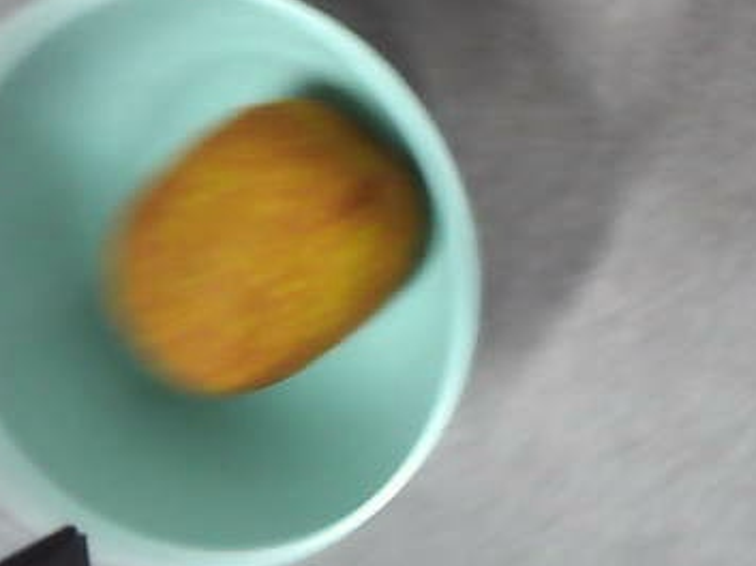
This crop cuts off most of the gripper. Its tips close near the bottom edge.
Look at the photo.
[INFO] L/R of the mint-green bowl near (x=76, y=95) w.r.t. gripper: Left
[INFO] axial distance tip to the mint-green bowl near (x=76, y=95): 11.2 centimetres
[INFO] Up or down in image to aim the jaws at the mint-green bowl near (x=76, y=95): Up
